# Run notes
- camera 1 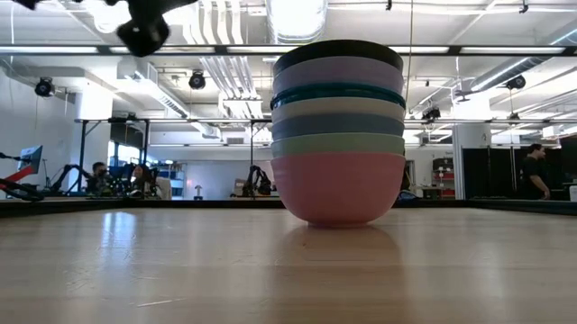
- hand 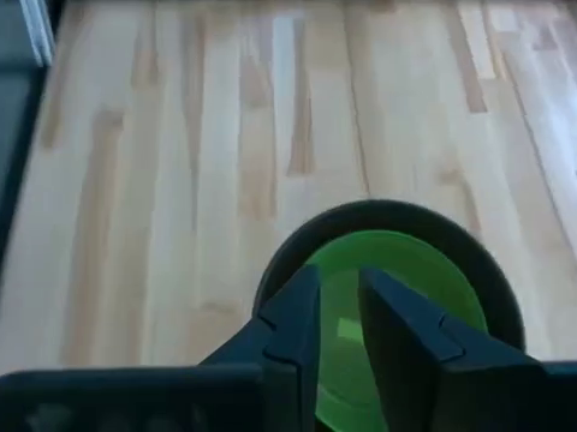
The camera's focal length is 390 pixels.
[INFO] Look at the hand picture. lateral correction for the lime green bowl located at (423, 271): right
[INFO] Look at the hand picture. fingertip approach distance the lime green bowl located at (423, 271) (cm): 12.1
